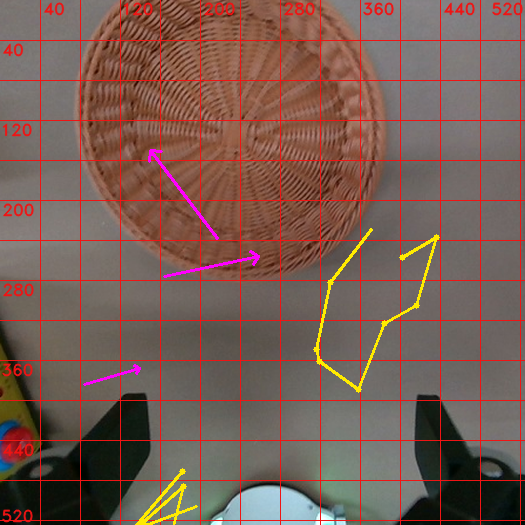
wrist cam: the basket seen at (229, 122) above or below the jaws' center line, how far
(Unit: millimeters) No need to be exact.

136 up

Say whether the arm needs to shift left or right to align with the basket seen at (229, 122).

left

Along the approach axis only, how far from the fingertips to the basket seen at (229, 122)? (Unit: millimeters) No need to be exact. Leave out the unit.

327

